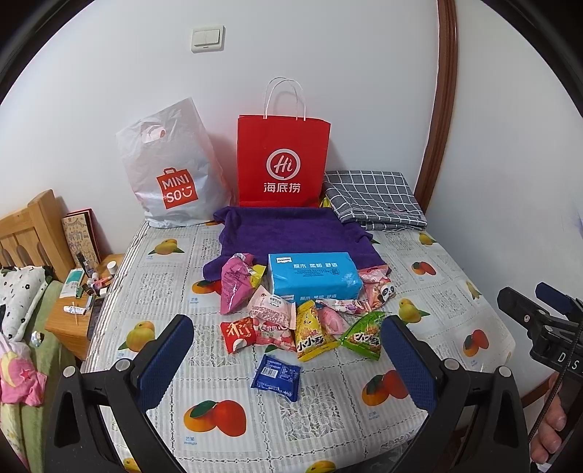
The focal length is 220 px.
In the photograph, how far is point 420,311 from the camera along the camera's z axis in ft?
1.27

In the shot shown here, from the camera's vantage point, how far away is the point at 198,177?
0.48 m

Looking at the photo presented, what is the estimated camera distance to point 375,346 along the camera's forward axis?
0.30m

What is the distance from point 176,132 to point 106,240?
1.939 ft

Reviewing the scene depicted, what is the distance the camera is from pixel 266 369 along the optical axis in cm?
27.7

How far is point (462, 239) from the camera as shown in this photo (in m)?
0.62

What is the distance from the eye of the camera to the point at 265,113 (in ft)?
1.79

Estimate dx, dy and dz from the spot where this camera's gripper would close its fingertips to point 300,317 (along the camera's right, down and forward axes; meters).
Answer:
(0.021, 0.062, 0.198)

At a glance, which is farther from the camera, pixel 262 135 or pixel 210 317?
pixel 262 135

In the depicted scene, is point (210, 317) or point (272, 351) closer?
point (272, 351)

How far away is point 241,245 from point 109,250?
25.41 inches

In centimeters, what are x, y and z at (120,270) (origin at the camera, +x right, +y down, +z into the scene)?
(-38.0, 3.9, 40.5)

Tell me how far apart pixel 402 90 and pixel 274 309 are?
784 mm

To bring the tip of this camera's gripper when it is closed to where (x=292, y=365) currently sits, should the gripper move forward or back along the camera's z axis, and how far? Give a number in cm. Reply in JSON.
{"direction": "forward", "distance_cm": 16.5}

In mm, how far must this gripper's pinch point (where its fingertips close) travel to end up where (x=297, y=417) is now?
209

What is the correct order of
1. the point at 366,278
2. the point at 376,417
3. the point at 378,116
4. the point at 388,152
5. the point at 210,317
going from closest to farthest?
the point at 376,417, the point at 210,317, the point at 366,278, the point at 378,116, the point at 388,152

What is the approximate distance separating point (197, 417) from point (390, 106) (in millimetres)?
916

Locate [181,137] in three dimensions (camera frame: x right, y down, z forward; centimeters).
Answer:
(-22.5, -24.6, 39.2)

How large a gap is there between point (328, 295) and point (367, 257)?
15.2cm

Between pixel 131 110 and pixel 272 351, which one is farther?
pixel 131 110

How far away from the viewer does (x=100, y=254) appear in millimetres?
685

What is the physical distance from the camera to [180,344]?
0.291 ft

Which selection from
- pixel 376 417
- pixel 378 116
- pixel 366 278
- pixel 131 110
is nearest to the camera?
pixel 376 417

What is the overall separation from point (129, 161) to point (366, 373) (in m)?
0.65

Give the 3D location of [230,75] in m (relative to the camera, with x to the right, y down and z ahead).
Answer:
(-0.153, -0.484, 0.452)

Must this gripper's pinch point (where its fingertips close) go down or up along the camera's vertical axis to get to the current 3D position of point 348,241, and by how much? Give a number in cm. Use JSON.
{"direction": "up", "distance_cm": 6.5}

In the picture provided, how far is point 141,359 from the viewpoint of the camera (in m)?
0.07
